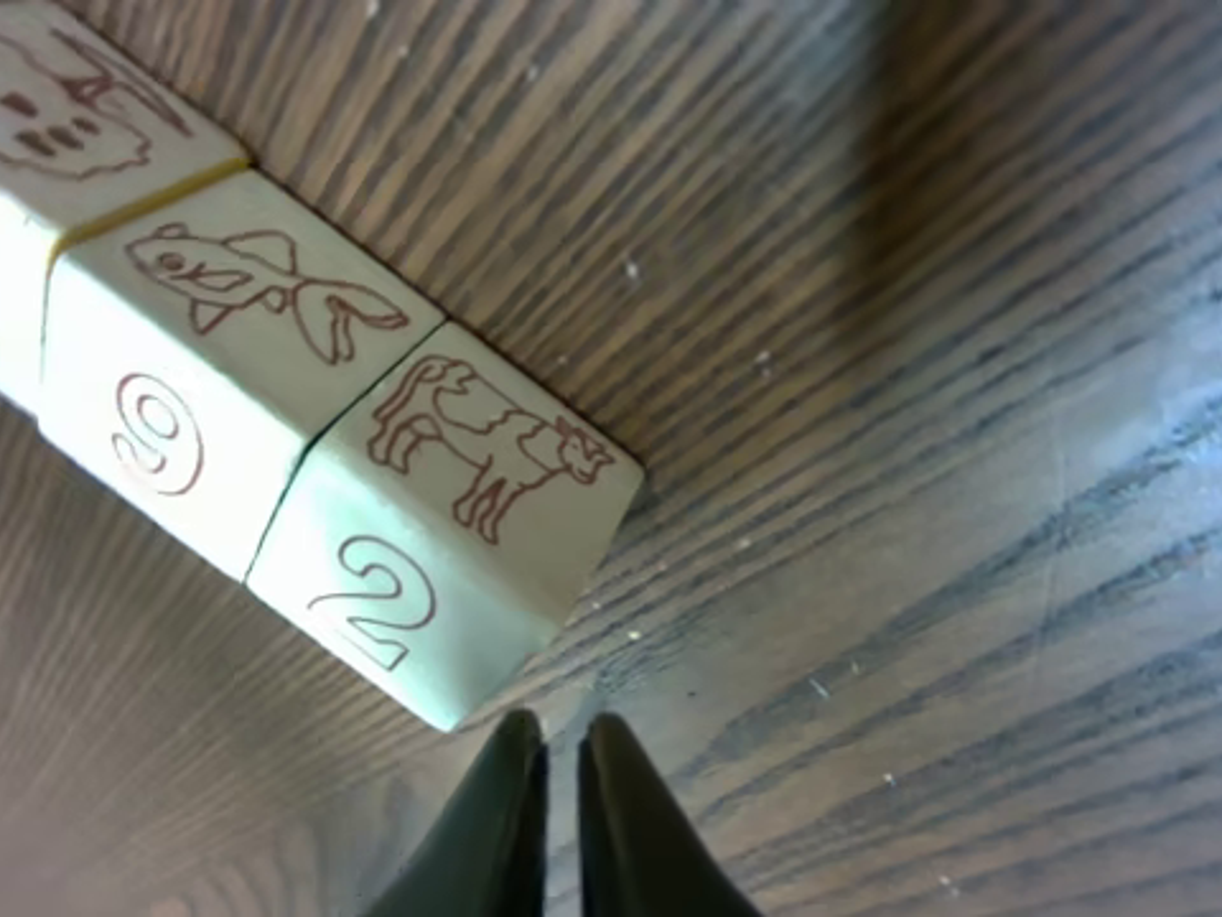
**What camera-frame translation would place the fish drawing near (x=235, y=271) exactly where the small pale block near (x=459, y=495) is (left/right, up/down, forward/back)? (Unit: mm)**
Right 25 millimetres, down 24 millimetres, back 3 millimetres.

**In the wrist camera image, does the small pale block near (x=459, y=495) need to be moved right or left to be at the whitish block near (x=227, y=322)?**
Left.

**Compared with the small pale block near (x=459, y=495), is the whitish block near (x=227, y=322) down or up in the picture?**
Up.

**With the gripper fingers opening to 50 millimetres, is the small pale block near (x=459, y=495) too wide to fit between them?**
No.

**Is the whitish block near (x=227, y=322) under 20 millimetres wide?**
No.

